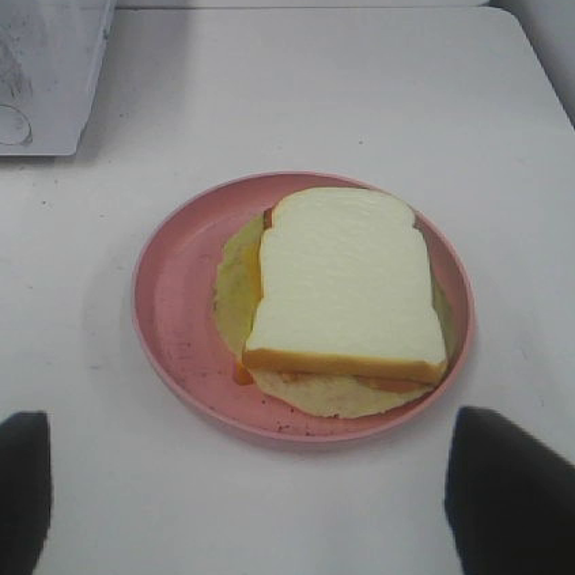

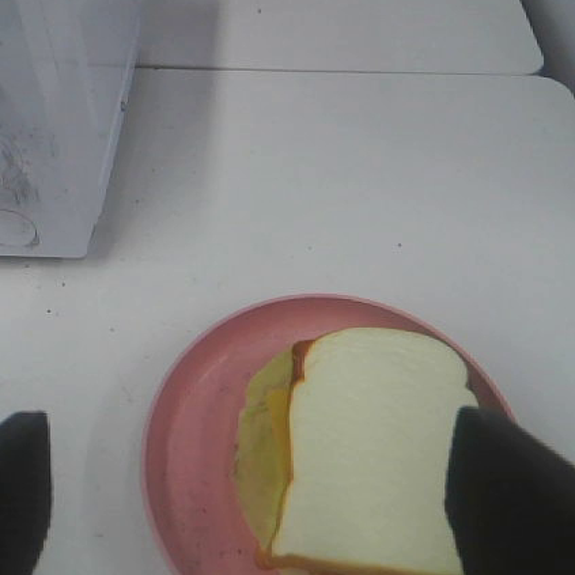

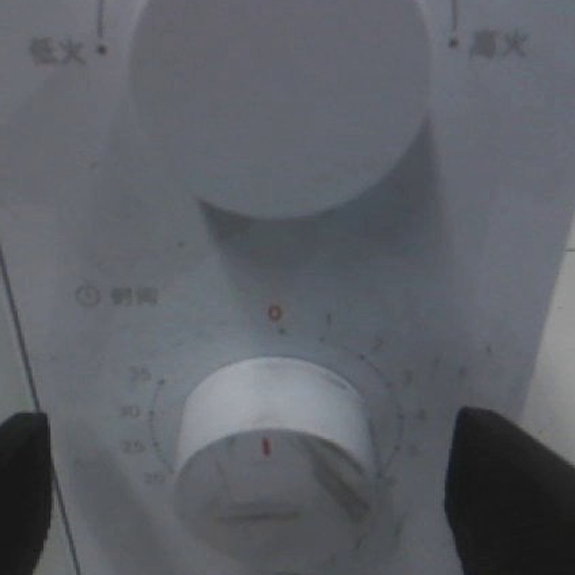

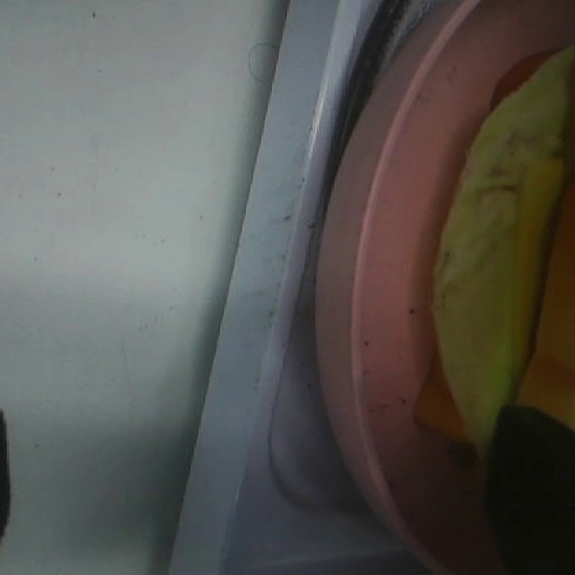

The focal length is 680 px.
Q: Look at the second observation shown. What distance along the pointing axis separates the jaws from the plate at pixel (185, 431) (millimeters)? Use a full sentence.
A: Ignoring sideways offset, the plate at pixel (185, 431) is ahead of the fingertips along the gripper's pointing direction by 243 mm.
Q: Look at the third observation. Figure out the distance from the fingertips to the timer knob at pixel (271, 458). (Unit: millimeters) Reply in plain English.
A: Straight-line range from the fingertips to the timer knob at pixel (271, 458): 6 mm.
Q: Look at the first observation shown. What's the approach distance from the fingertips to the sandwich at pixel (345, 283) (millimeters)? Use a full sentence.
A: Along the gripper's pointing direction, the sandwich at pixel (345, 283) lies ahead of the fingertips by 267 mm.
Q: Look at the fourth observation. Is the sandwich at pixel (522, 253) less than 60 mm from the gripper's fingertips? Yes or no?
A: no
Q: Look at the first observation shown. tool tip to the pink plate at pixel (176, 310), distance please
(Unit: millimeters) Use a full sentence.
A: The distance from the fingertips to the pink plate at pixel (176, 310) is 322 mm.
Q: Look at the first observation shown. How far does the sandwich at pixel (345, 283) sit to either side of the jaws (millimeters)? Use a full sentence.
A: The lateral move that lines the hand up with the sandwich at pixel (345, 283) is 62 mm right.
